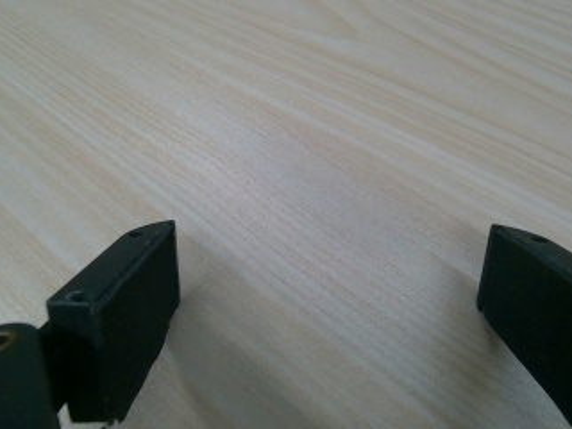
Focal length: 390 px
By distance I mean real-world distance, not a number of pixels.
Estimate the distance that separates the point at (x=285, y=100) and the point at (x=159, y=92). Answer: 46 millimetres.
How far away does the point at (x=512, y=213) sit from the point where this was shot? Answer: 116 millimetres.
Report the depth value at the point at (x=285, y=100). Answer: 139 millimetres.
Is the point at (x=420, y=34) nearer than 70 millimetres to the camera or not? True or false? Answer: False.
